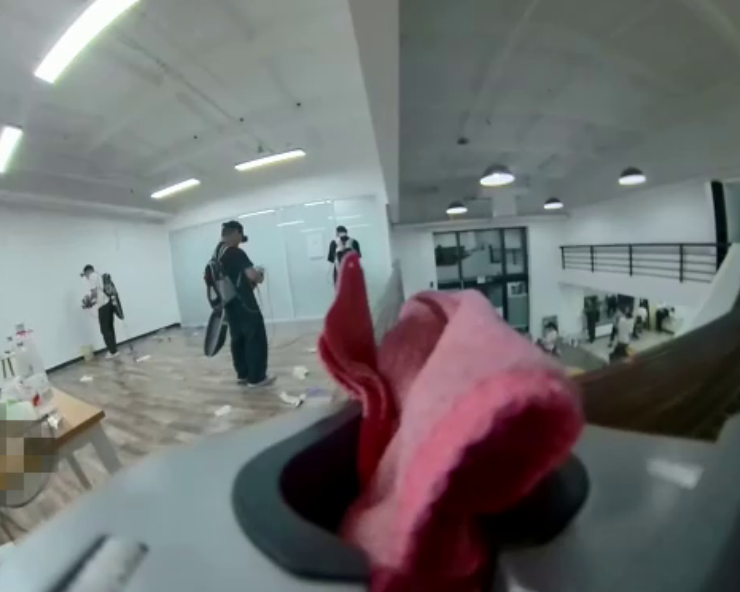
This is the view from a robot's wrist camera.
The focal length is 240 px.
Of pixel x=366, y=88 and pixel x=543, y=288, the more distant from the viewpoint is pixel x=543, y=288.
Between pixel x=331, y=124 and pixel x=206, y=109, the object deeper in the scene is pixel x=331, y=124.
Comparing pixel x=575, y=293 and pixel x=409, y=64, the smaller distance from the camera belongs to pixel x=409, y=64.
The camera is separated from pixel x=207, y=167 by 14.1 feet.
